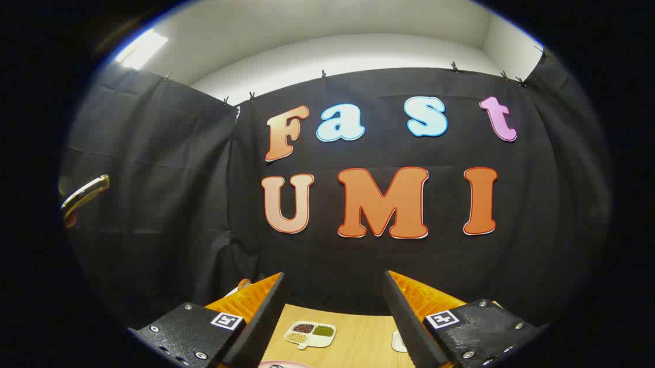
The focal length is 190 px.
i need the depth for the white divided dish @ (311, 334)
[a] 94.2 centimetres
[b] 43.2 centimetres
[b] 43.2 centimetres
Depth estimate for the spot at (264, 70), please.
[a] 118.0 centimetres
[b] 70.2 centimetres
[a] 118.0 centimetres
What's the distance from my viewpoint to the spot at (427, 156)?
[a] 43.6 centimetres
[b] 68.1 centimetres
[b] 68.1 centimetres
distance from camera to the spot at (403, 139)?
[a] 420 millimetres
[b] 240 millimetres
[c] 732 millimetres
[c] 732 millimetres
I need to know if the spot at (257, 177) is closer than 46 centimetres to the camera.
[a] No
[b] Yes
[a] No
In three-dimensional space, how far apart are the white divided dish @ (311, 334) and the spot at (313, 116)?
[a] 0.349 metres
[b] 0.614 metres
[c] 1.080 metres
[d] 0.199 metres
[c] 1.080 metres
